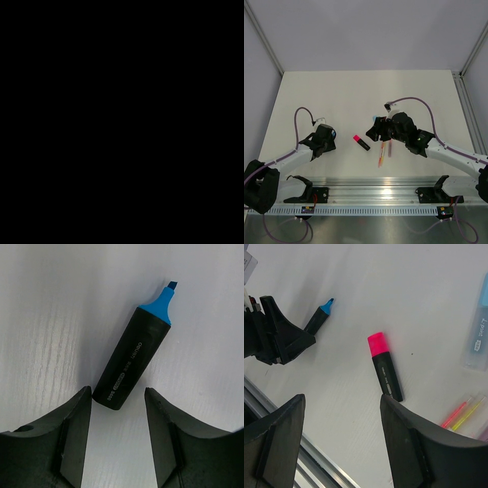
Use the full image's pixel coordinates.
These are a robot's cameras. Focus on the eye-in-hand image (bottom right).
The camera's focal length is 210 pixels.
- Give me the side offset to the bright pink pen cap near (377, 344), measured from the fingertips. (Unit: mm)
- Right by 50 mm
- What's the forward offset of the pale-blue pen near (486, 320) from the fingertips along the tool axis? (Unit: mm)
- Roughly 115 mm
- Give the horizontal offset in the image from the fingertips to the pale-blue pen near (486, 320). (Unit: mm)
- Right by 164 mm
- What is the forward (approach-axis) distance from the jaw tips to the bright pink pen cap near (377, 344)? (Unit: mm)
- Roughly 145 mm
